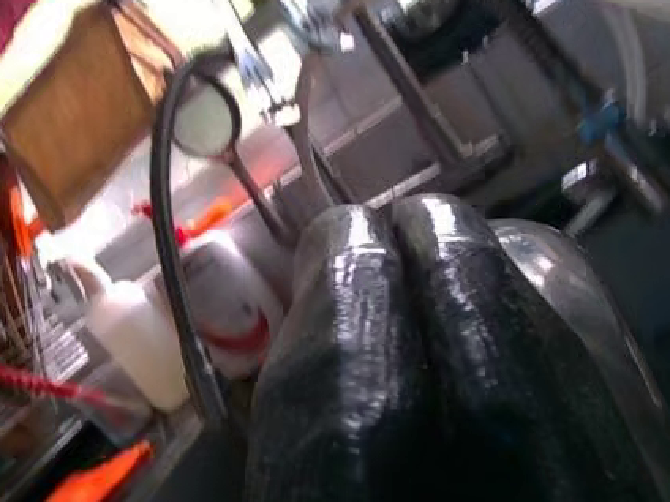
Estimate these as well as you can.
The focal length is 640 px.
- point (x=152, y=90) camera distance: 22.8 in
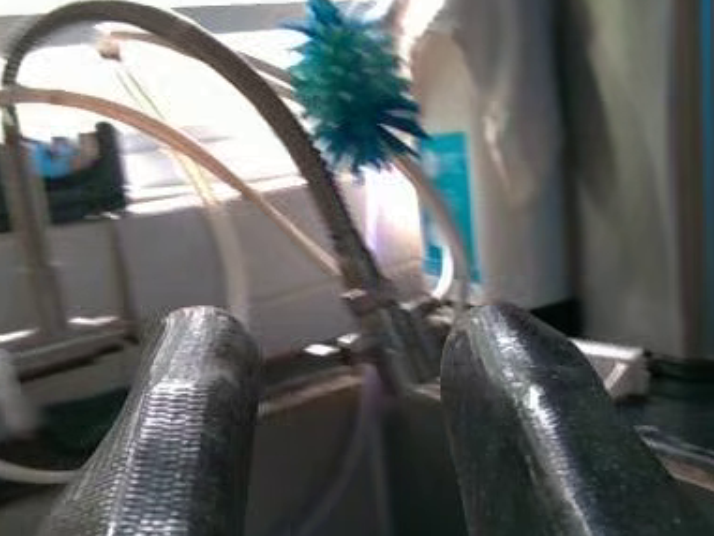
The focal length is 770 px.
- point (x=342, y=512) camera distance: 19.8 in
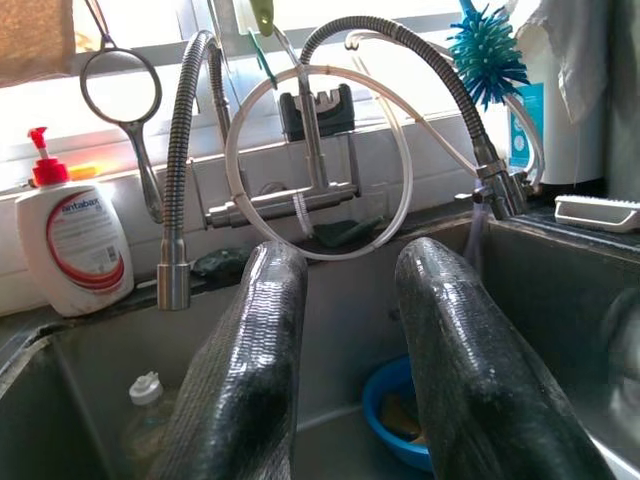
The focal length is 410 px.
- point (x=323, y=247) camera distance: 18.2 in
